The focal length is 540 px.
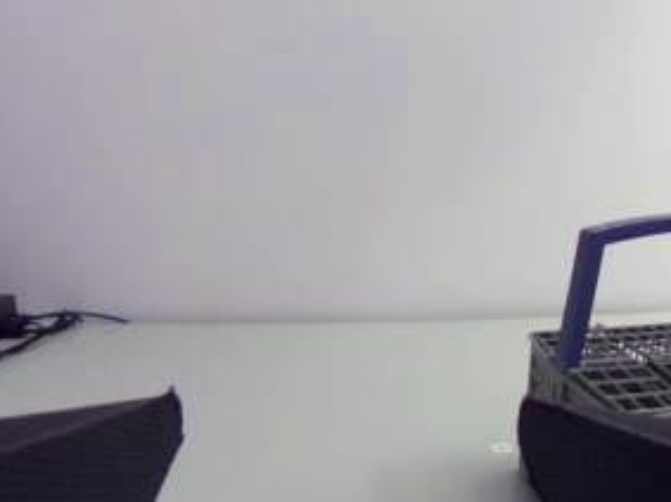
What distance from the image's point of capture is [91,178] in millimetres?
784

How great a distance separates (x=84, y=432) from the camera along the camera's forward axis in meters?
0.070

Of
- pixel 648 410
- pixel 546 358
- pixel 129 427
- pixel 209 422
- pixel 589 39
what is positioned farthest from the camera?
pixel 589 39

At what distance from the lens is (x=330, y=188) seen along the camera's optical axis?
2.578ft

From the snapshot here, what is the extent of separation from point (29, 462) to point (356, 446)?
0.421 metres

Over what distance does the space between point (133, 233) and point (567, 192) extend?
68.2 centimetres

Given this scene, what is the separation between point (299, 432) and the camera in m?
0.477

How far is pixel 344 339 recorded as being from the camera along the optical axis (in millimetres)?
729

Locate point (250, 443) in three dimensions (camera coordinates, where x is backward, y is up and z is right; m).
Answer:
(-0.454, -0.172, -0.077)

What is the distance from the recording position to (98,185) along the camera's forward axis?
2.578 ft

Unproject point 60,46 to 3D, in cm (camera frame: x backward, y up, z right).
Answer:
(-74.1, 33.3, -44.3)

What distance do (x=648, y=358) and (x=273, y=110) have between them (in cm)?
61.2

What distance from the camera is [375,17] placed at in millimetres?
737

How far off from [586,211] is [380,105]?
1.203ft

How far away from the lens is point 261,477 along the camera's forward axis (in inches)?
15.86

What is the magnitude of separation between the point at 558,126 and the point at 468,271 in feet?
0.879

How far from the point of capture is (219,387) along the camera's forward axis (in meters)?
0.575

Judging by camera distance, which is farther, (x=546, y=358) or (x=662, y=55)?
(x=662, y=55)

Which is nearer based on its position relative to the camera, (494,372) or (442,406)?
(442,406)

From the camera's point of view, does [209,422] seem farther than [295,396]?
No

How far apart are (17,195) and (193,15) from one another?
0.414 m

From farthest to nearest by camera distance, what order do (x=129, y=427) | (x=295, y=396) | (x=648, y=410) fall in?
(x=295, y=396)
(x=648, y=410)
(x=129, y=427)

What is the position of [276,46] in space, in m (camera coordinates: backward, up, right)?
(-0.746, 0.301, -0.088)
